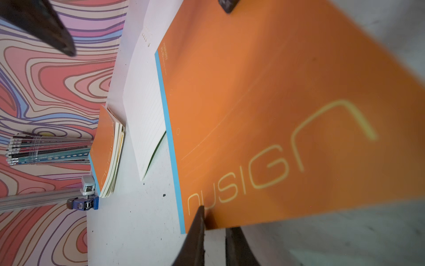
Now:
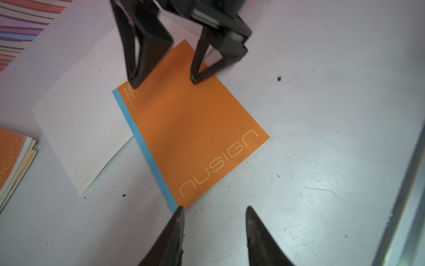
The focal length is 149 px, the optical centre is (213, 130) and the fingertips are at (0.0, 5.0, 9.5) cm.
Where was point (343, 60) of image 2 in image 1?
out of view
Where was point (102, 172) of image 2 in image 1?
[152, 162]
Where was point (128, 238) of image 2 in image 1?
[167, 246]
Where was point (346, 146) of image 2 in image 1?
out of view
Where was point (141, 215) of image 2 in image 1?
[176, 227]
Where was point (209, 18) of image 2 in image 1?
out of view
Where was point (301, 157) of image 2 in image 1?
out of view
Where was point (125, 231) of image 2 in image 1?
[165, 236]
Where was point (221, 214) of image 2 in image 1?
out of view
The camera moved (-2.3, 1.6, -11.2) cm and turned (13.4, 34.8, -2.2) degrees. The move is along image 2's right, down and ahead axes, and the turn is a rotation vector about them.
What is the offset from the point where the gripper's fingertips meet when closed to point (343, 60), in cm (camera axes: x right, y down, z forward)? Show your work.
Match in image 1: out of view, so can't triangulate
Depth by eye ≈ 20.9 cm
Right of the camera ≈ 18.3 cm
Down from the camera ≈ -9.3 cm
Offset = (right, down, depth) − fingertips = (18.3, -9.3, 20.9) − (0.0, 5.0, 9.5) = (18.3, -14.3, 11.4) cm
Would the fingertips close on that exact spot? no
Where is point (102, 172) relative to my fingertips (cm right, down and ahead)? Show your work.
Match in image 1: (152, 162)
Lens distortion: small
With the camera's turn undone = (152, 162) rotated by (-13.4, -34.8, 2.2) degrees = (-46, 237)
Disparity in x = -46 − 102 = -148 px
Pixels from centre = -46 − 213 = -259 px
Depth = (focal length × move right − pixels from centre × move ahead) / disparity = (149 × (-2.3) − (-259) × (-11.2)) / (-148) = (-342.7 − 2900.8) / (-148) = -3243.5 / (-148) = 21.9 cm
Right of the camera ≈ -16.4 cm
Down from the camera ≈ 5.7 cm
Offset = (right, down, depth) − fingertips = (-16.4, 5.7, 21.9) − (0.0, 5.0, 9.5) = (-16.4, 0.7, 12.4) cm
Would the fingertips close on that exact spot? no
